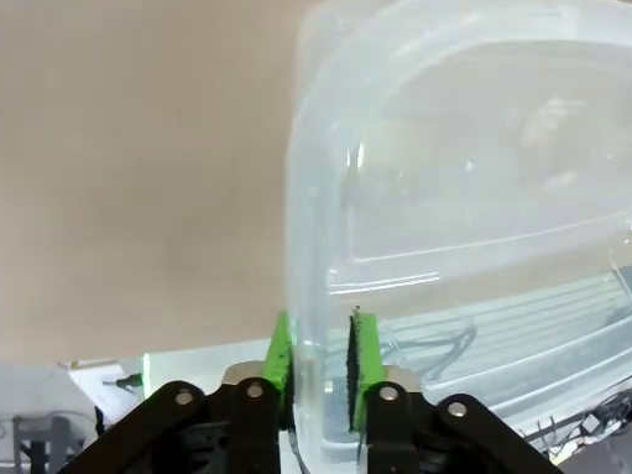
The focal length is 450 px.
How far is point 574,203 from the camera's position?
0.263 m

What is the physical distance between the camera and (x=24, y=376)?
1729mm

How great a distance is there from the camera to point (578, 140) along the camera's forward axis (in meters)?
0.228

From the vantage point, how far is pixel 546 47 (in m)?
0.182

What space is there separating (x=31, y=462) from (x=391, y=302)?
2.728 m

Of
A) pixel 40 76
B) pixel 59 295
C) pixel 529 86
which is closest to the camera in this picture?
pixel 40 76

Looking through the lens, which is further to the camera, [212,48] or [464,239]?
[464,239]

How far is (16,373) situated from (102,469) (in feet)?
7.182

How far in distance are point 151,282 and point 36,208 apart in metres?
0.074

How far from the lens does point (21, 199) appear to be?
0.177m

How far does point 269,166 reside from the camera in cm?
19.8

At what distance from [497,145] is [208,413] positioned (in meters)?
0.189

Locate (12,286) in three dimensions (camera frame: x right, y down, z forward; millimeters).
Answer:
(-167, 28, 208)

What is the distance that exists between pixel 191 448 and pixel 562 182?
9.83 inches

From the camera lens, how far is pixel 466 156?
21.8 centimetres

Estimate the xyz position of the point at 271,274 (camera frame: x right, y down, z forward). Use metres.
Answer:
(-0.024, 0.020, 0.243)

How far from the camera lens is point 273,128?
18.7 centimetres

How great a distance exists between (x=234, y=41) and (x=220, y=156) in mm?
52

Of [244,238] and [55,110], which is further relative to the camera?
[244,238]

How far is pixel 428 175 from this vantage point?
0.220m

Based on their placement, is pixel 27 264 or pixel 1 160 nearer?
pixel 1 160

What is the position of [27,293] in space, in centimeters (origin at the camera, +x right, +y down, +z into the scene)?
(-16.1, 3.2, 21.4)

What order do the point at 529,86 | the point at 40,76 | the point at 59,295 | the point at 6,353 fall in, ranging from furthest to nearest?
the point at 6,353, the point at 59,295, the point at 529,86, the point at 40,76
